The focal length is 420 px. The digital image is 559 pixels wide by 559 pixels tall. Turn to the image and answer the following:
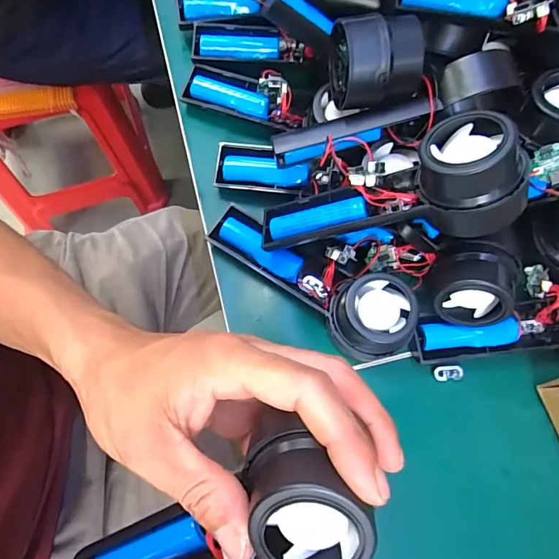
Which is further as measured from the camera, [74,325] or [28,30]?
[28,30]

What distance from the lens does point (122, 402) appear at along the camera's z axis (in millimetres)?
185

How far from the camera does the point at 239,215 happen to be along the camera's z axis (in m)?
0.326

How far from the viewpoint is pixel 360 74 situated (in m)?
0.267

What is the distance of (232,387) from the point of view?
17.8 centimetres

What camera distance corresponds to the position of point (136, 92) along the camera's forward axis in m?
1.095

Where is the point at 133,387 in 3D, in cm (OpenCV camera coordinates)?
(-6.7, 4.9, 18.6)

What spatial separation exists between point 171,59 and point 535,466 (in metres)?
0.438

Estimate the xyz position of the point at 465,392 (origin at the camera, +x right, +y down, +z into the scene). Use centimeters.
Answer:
(13.7, 8.4, 32.3)

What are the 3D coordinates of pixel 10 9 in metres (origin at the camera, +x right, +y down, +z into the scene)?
(-0.326, -0.327, 0.483)

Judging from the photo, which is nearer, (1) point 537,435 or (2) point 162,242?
(1) point 537,435

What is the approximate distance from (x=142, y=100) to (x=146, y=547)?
114.2cm

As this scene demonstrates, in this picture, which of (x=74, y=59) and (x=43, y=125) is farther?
(x=43, y=125)

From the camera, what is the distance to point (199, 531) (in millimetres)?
202

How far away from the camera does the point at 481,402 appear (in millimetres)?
323

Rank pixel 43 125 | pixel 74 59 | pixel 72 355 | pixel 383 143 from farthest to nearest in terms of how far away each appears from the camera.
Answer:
1. pixel 43 125
2. pixel 74 59
3. pixel 383 143
4. pixel 72 355

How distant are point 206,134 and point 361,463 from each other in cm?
29.2

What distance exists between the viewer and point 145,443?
0.176m

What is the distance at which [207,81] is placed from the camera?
0.348m

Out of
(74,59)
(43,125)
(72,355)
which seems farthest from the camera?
(43,125)

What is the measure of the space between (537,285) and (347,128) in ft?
0.607

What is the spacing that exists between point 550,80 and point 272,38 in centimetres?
21.1

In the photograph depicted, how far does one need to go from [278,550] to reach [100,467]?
0.277 meters
